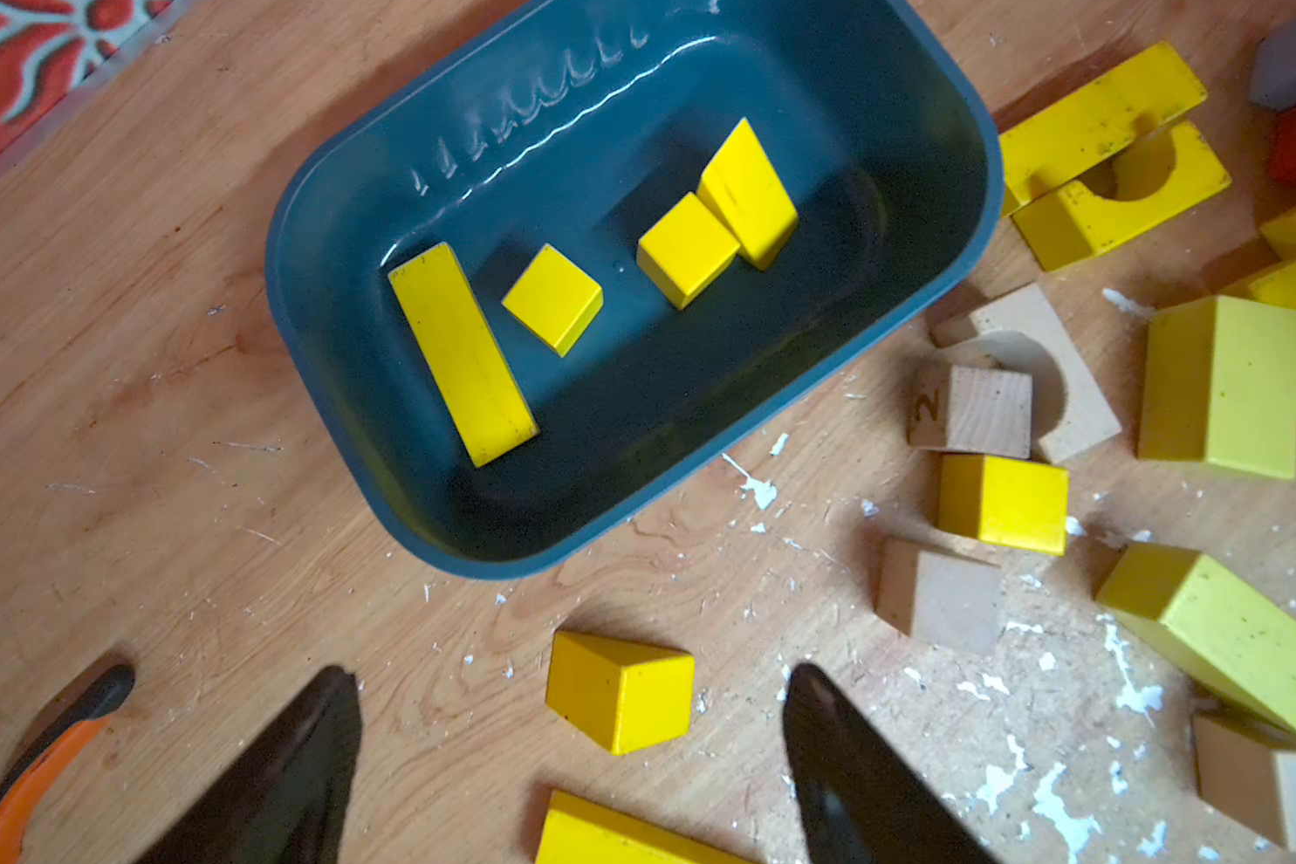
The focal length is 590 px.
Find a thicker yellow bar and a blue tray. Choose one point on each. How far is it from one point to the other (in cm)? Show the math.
Thicker yellow bar: at (1176, 594), depth: about 20.4 cm
Blue tray: at (734, 13), depth: about 26.5 cm
Difference across the image: about 26.2 cm
Depth difference = 26.5 - 20.4 = 6.1 cm
Straight-line distance = sqrt(difference across the image^2 + depth difference^2) = sqrt(26.2^2 + 6.1^2) = 26.9 cm
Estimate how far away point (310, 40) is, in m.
0.298
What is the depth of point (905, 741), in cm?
23.2
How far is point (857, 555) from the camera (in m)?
0.243
